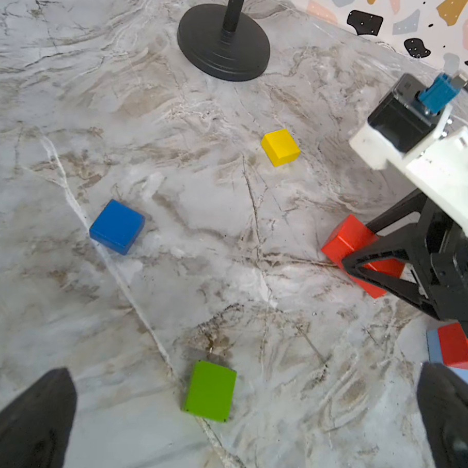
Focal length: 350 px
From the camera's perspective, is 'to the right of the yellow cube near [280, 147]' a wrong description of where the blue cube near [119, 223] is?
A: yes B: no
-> A: yes
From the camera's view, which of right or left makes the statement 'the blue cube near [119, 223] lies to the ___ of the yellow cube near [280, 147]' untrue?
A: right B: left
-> A: right
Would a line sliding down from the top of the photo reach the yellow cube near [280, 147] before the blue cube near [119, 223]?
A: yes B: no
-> A: yes
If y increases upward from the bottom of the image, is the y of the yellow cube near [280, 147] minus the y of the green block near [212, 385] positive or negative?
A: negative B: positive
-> B: positive
